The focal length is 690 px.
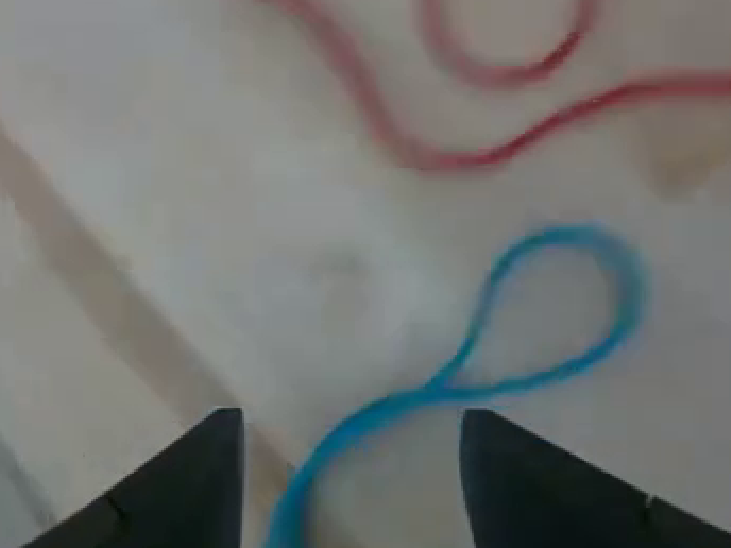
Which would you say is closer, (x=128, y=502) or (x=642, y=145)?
(x=128, y=502)

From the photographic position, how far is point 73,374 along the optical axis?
13.8 cm

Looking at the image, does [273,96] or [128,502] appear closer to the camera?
[128,502]

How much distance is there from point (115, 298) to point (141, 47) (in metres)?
0.06

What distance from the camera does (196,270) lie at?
0.14 meters

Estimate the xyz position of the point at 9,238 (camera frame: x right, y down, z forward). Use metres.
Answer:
(-0.078, -0.008, 0.145)

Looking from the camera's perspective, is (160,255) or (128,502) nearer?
(128,502)

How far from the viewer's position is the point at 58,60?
0.15 metres

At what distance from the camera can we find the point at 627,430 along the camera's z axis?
0.433 feet

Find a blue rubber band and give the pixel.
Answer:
(460,389)

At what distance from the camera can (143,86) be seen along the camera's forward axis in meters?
0.15

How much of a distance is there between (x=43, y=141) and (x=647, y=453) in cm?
14.0

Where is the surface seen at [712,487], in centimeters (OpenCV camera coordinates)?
(6.3, 3.9, 12.9)

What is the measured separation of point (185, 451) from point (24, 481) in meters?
0.07

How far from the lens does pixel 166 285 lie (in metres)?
0.14

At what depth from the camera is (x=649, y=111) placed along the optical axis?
5.67 inches

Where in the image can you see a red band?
(521, 77)

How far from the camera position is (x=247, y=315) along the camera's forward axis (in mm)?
139

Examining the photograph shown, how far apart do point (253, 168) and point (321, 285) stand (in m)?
0.03
